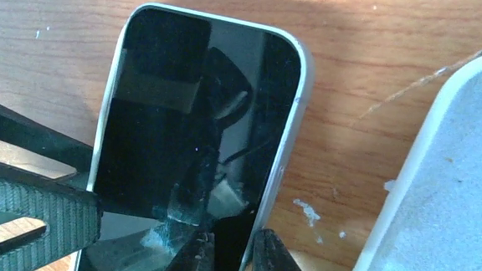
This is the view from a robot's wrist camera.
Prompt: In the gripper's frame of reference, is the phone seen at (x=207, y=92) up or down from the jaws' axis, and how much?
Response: up 3.9 centimeters

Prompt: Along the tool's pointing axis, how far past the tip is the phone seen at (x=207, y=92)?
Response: 1.8 centimeters

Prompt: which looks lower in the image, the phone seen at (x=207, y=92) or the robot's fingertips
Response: the robot's fingertips

